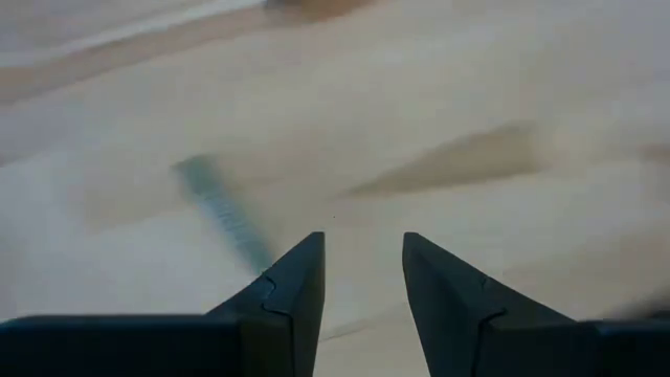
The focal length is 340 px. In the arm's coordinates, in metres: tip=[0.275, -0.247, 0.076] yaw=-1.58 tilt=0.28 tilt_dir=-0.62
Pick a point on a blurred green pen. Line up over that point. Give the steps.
Blurred green pen: pixel (222, 211)
Where the gripper would land: (333, 209)
Error right in the picture ~ -0.059 m
Error up in the picture ~ 0.000 m
Picture right, in the arm's axes = (cos(yaw), sin(yaw)) = (cos(-1.58), sin(-1.58)) = (-0.009, -1.000)
Picture up, in the arm's axes = (-sin(yaw), cos(yaw)) = (1.000, -0.009)
Move = error right * picture right + error up * picture up = -0.059 * (-0.009, -1.000) + 0.000 * (1.000, -0.009) = (0.001, 0.059) m
Goal = tip + move = (0.275, -0.247) + (0.001, 0.059) = (0.276, -0.188) m
Length of the move = sqrt(0.001**2 + 0.059**2) = 0.059 m
Lined up before moving (within 0.02 m)? 0.059 >= 0.02, so no
